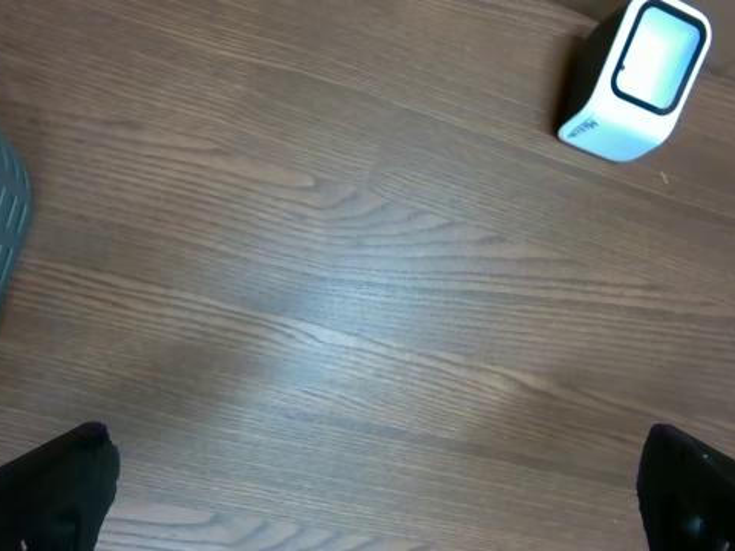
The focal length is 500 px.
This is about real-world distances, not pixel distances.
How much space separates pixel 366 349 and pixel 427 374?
0.060 meters

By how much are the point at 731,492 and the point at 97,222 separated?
413 mm

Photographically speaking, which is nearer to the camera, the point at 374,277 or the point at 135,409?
the point at 135,409

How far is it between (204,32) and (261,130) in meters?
0.095

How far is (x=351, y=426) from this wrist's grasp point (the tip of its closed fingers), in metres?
0.337

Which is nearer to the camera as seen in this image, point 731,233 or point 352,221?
point 352,221

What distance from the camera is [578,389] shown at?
0.478 m

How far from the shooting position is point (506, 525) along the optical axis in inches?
17.61

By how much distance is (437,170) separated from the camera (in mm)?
459

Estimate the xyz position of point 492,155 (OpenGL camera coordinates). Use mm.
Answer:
(118, 114, -475)

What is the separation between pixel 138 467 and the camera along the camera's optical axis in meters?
0.374

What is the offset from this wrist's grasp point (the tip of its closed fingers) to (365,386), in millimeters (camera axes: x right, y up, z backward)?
(0, -61, -329)

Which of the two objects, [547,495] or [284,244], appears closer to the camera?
[284,244]

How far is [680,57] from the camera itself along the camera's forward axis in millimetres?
439

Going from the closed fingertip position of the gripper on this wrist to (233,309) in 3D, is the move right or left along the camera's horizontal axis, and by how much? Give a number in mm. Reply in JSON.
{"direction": "left", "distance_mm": 106}

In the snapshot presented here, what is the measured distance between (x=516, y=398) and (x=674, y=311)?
20.2cm

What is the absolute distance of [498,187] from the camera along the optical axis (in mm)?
474

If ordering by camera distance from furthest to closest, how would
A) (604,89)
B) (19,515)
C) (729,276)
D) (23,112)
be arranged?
1. (729,276)
2. (604,89)
3. (23,112)
4. (19,515)

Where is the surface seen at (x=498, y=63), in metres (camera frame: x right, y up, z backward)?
(0.127, 0.207, -0.485)

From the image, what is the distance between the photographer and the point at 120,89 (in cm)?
39.4

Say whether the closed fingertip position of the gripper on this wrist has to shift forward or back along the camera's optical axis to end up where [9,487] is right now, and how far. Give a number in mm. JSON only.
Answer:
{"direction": "back", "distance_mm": 26}

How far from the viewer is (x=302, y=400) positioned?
41.0 cm

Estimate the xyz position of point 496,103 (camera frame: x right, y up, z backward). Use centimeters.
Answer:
(12.5, 16.6, -48.1)

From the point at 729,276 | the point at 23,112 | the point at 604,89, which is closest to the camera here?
the point at 23,112

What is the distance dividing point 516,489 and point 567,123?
0.343 meters

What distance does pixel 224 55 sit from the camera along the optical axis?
1.371 ft

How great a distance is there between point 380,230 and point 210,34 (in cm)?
21.9
